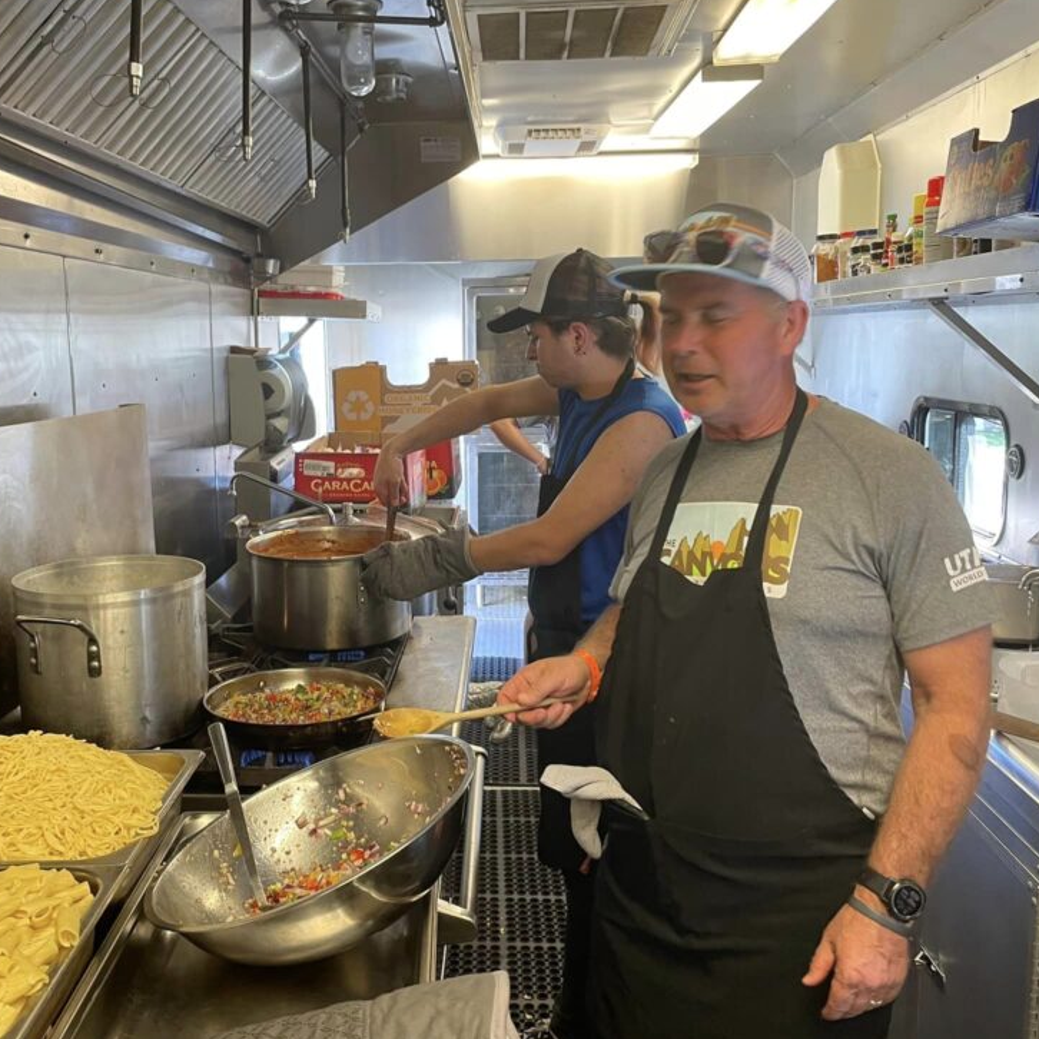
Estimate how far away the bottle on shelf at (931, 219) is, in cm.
277.3
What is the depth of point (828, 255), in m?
3.60
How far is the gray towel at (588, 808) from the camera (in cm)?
168.9
